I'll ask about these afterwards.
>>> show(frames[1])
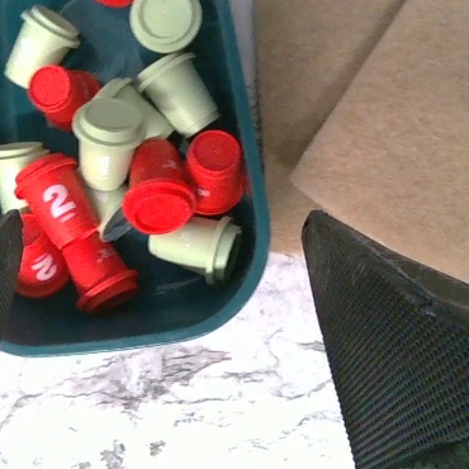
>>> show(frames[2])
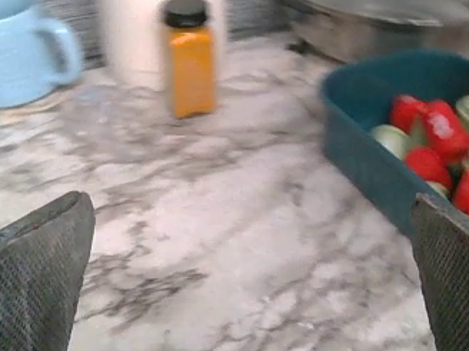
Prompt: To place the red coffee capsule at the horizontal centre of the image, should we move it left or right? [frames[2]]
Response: left

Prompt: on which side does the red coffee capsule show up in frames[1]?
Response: left

